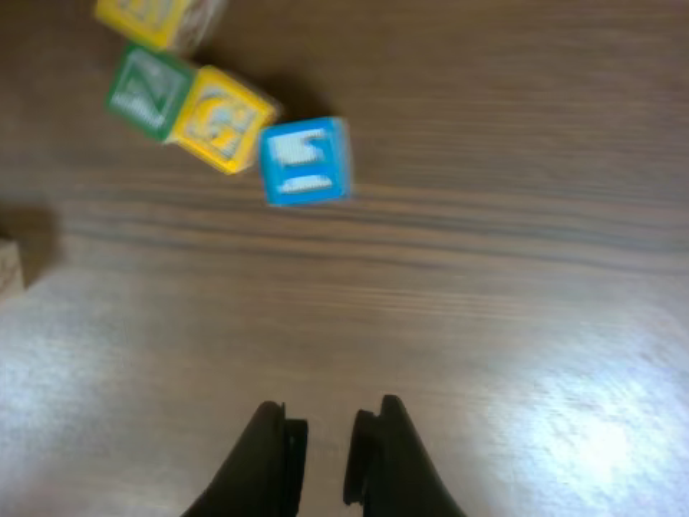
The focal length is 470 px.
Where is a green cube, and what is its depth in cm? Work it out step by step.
Pixel: (152, 84)
Edge pixels: (135, 124), (164, 53)
Apparent span = √((164 − 135)² + (124 − 53)²) = 77 px
Actual span ≈ 3.0 cm
Depth = focal length × actual span / apparent span = 470 × 3.0 / 77 = 18.3 cm
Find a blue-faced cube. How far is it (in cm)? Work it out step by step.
Pixel: (306, 162)
Edge pixels: (300, 122), (312, 203)
Apparent span = √((312 − 300)² + (203 − 122)²) = 82 px
Actual span ≈ 3.1 cm
Depth = focal length × actual span / apparent span = 470 × 3.1 / 82 = 17.8 cm
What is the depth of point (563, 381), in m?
0.223
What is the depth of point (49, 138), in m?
0.227
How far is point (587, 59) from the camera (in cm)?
18.1
